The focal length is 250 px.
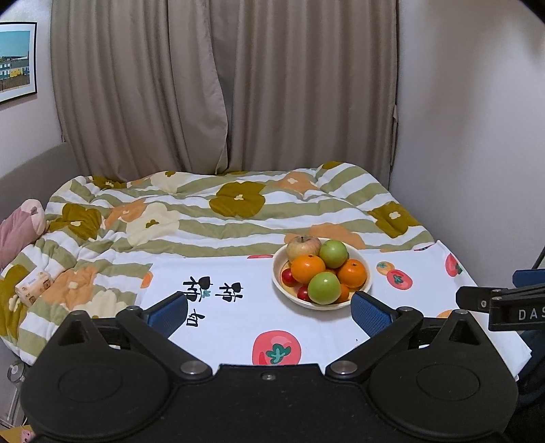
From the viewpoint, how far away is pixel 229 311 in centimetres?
43.3

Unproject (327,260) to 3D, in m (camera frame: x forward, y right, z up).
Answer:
(0.451, 0.106, -0.042)

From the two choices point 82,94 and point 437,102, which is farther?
point 82,94

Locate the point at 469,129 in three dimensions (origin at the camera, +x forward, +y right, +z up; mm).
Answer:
(740, 835, 445)

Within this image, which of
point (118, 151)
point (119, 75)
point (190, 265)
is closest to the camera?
point (190, 265)

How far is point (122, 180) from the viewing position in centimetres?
145.3

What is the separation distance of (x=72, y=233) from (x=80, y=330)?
1.11m

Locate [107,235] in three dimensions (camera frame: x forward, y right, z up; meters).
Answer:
(0.925, -0.683, 0.003)

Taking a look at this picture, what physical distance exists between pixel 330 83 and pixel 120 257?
4.501 ft

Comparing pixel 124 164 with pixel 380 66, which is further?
pixel 124 164

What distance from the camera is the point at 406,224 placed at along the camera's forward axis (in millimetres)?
918

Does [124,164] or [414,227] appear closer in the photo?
[414,227]

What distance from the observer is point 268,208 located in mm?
1042

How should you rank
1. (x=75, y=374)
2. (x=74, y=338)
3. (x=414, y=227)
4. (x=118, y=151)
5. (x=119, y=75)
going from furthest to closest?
(x=118, y=151)
(x=119, y=75)
(x=414, y=227)
(x=74, y=338)
(x=75, y=374)

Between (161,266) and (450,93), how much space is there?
1309 mm

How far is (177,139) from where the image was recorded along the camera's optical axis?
131.2 centimetres

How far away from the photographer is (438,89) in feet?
2.81

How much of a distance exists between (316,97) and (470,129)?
86.8 centimetres

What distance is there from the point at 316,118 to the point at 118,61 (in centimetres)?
123.7

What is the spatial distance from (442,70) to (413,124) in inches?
15.71

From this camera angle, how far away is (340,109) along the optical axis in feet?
4.31

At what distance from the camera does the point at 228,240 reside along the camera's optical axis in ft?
3.07

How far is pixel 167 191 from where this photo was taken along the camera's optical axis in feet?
4.28
